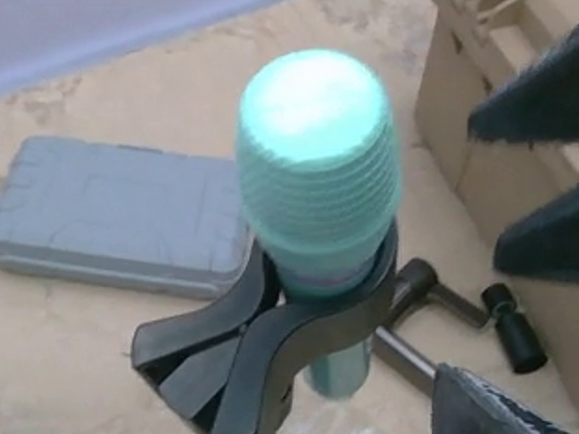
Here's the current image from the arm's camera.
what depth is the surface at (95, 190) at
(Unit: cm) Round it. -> about 62 cm
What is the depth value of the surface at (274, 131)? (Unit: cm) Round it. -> about 19 cm
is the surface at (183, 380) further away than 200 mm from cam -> yes
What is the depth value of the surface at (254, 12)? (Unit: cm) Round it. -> about 88 cm
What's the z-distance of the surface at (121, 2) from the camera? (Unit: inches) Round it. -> about 32 in
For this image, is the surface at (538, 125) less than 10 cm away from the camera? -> no
